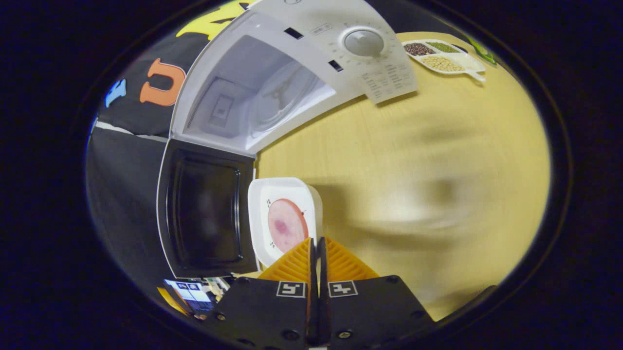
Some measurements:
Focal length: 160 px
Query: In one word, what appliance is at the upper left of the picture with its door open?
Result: Microwave
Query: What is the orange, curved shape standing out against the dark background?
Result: It is an orange letter U.
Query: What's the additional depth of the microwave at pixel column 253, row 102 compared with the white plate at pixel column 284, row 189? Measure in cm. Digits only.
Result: 17.7
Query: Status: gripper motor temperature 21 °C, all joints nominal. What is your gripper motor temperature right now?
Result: 21 °C
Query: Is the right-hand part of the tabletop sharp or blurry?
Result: Blurry, with smeared patches
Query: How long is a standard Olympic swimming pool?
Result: A standard Olympic swimming pool is 50 metres long.
